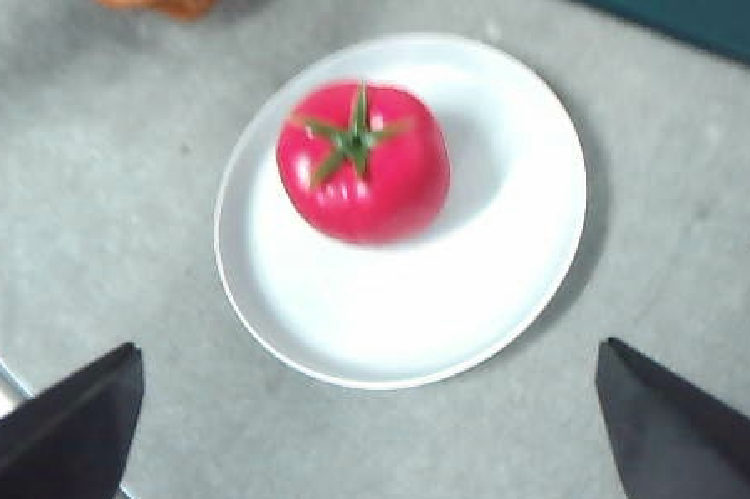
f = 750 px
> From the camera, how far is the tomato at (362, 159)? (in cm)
Looks like 32.8 cm.
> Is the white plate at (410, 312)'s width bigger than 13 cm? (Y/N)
Y.
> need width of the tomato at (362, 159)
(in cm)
Maybe 7.7 cm.
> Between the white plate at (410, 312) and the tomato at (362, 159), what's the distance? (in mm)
They're about 78 mm apart.
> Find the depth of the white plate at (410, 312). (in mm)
352 mm or so.
